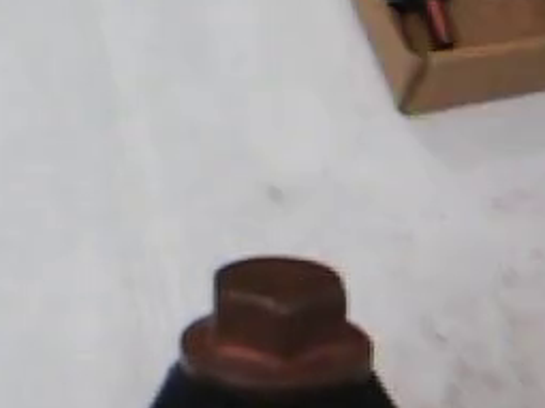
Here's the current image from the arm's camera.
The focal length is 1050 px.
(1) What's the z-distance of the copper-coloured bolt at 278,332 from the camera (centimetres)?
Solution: 10.5 centimetres
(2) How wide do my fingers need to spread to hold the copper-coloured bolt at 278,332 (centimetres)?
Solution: 1.7 centimetres
